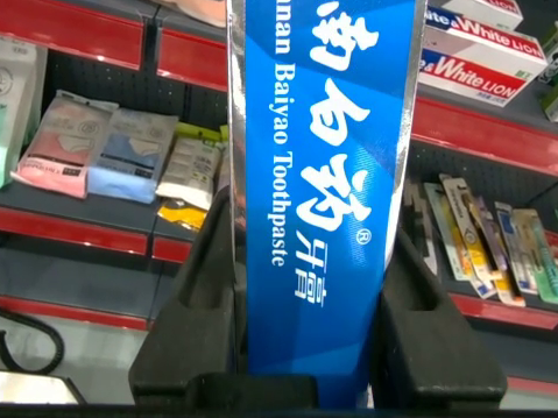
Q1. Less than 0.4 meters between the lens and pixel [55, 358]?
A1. no

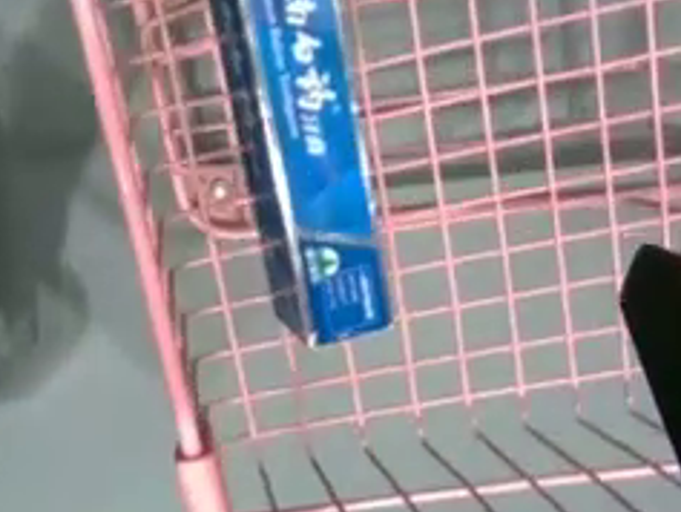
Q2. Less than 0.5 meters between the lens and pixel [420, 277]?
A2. no

